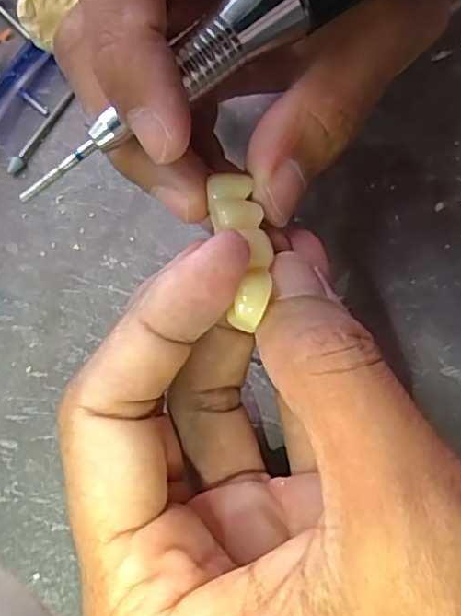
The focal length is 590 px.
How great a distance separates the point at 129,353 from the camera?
0.112m

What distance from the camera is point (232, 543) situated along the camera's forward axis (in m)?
0.127

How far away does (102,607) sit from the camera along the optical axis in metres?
0.103

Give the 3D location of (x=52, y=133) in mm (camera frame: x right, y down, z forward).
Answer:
(-66, -65, 208)

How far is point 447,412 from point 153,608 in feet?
0.318

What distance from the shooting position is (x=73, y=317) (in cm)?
18.0

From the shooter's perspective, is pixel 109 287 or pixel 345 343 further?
pixel 109 287

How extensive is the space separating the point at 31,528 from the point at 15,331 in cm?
5.5

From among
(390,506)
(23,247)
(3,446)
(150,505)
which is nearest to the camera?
(390,506)

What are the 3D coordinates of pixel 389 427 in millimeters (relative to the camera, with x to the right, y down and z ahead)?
(24, 18, 97)

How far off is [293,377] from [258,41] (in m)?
0.070

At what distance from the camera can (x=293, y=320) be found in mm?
113

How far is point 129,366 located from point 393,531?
0.168 ft

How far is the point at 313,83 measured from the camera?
0.127m

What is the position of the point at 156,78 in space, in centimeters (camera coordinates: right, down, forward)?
(-1.4, -4.2, 10.3)

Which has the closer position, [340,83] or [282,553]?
[282,553]

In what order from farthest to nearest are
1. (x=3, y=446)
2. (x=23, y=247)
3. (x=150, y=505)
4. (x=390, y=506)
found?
(x=23, y=247)
(x=3, y=446)
(x=150, y=505)
(x=390, y=506)

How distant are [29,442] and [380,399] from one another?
106 millimetres

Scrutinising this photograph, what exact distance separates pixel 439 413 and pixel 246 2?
4.53 inches

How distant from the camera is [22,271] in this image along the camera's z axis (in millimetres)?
187

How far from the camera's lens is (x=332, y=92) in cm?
12.7

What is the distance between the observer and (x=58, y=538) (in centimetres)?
15.8

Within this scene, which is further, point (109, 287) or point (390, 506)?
point (109, 287)
